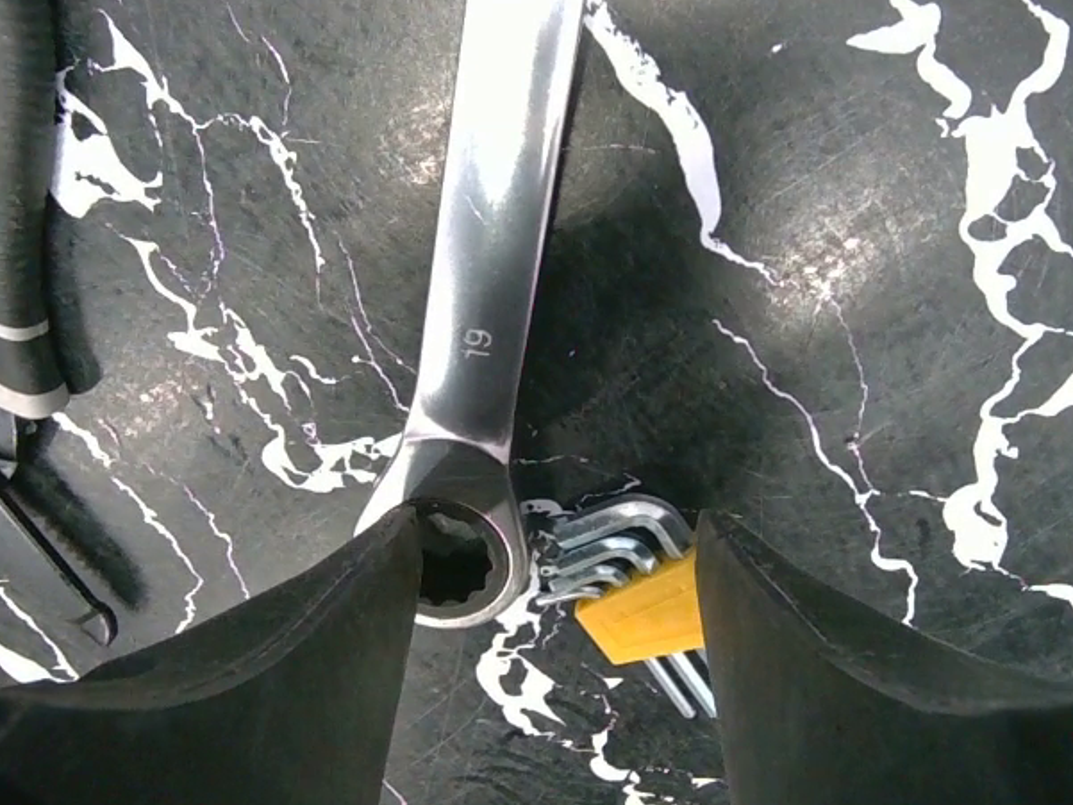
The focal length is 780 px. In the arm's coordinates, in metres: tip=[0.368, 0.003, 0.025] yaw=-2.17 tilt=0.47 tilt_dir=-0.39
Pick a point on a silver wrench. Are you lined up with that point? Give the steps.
Silver wrench: pixel (445, 475)
Going straight down, the gripper lands at: (560, 496)
Offset right in the picture ≈ -0.021 m
Offset up in the picture ≈ 0.008 m
Picture right, in the arm's axes = (cos(yaw), sin(yaw)) = (cos(-2.17), sin(-2.17)) = (-0.564, -0.826)
Picture up, in the arm's axes = (-sin(yaw), cos(yaw)) = (0.826, -0.564)
Move = offset right * picture right + offset up * picture up = -0.021 * (-0.564, -0.826) + 0.008 * (0.826, -0.564) = (0.018, 0.013) m
New position = tip + move = (0.368, 0.003) + (0.018, 0.013) = (0.386, 0.016) m
Distance to move = sqrt(0.018^2 + 0.013^2) = 0.022 m
Lined up (within 0.02 m)? 0.022 >= 0.02, so no
